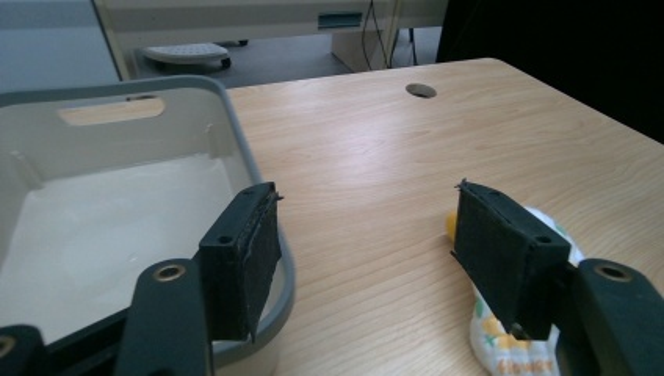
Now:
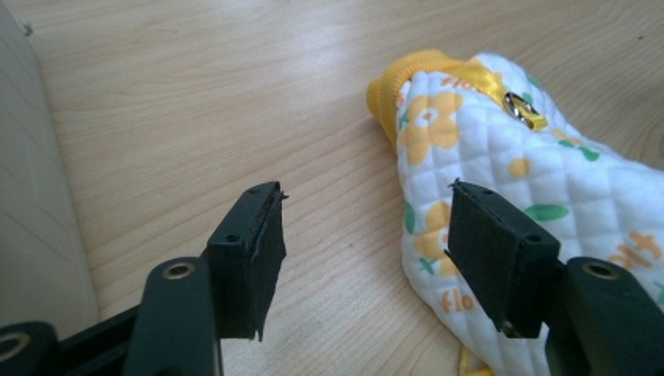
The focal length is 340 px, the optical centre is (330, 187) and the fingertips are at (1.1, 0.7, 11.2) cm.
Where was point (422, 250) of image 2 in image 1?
[486, 328]
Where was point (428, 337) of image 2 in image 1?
out of view
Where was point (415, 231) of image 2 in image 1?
[483, 316]
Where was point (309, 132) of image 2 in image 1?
[402, 239]
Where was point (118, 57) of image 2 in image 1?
[273, 171]
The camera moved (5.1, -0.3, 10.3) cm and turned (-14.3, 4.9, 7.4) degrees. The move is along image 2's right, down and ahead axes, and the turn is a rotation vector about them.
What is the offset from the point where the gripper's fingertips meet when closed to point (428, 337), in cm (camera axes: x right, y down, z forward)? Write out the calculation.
Match in image 1: out of view, so can't triangulate
Depth by eye: about 14.5 cm
Right of the camera = (x - centre x) * depth / focal length = (428 - 330) * 14.5 / 340 = 4.2 cm
Down from the camera = (y - centre y) * depth / focal length = (337 - 187) * 14.5 / 340 = 6.4 cm
From the fingertips = (right, down, depth) - fingertips = (4.2, 6.4, 14.5) - (1.1, 0.7, 11.2) = (3.1, 5.7, 3.3) cm
Would closing now pinch that exact spot? no
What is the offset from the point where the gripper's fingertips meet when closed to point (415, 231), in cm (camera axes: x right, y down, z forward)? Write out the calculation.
Match in image 1: (483, 316)
Lens distortion: small
With the camera's turn undone = (483, 316) rotated by (14.3, -4.9, -7.4) degrees = (451, 206)
Shift in x = 451 - 415 = 36 px
Pixels from centre = 451 - 330 = 121 px
Depth = (focal length * move right - pixels from centre * move ahead) / shift = (340 * 5.1 - 121 * 10.3) / 36 = (1734 - 1246.3) / 36 = 487.7 / 36 = 13.5 cm
Right of the camera = (x - centre x) * depth / focal length = (415 - 330) * 13.5 / 340 = 3.4 cm
Down from the camera = (y - centre y) * depth / focal length = (231 - 187) * 13.5 / 340 = 1.7 cm
From the fingertips = (right, down, depth) - fingertips = (3.4, 1.7, 13.5) - (1.1, 0.7, 11.2) = (2.3, 1.0, 2.3) cm
Would closing now pinch that exact spot? no
